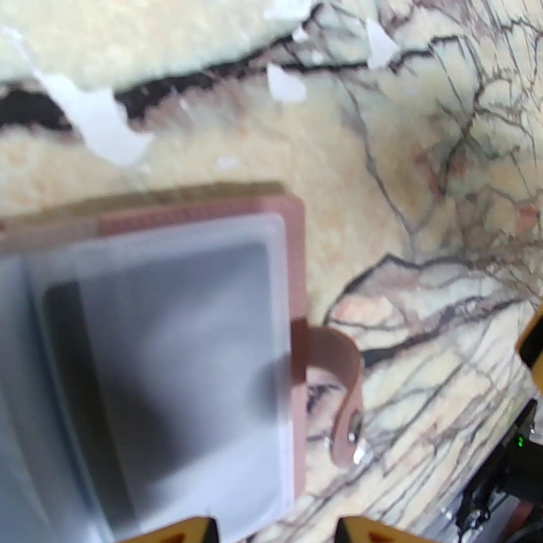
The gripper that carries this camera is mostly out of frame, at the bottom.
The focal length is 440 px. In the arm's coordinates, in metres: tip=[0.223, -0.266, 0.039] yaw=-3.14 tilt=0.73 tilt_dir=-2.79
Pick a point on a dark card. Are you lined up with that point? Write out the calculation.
Dark card: pixel (161, 390)
Spot straight below the gripper: (199, 475)
Error right in the image ≈ -0.009 m
Error up in the image ≈ 0.028 m
Image right, in the arm's axes = (cos(yaw), sin(yaw)) = (cos(-3.14), sin(-3.14)) = (-1.000, -0.002)
Image up, in the arm's axes = (-sin(yaw), cos(yaw)) = (0.002, -1.000)
Move = error right × image right + error up × image up = -0.009 × (-1.000, -0.002) + 0.028 × (0.002, -1.000) = (0.009, -0.028) m
New position = tip + move = (0.223, -0.266) + (0.009, -0.028) = (0.232, -0.294) m
Length of the move = √(0.009² + (-0.028)²) = 0.029 m
Lined up (within 0.02 m)? 0.029 ≥ 0.02, so no
